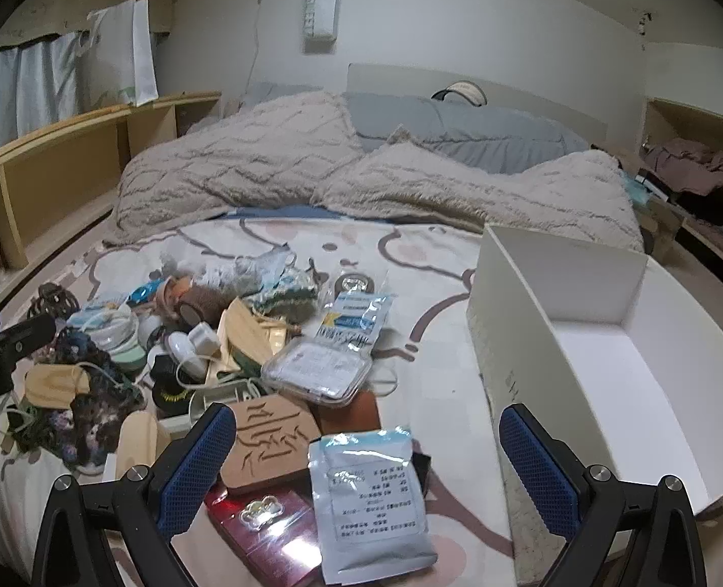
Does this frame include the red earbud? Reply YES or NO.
NO

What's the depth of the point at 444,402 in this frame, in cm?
25.2 cm

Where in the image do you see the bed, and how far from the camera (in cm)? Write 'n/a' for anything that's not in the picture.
431,282, 41.3 cm

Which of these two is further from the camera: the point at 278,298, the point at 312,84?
The point at 312,84

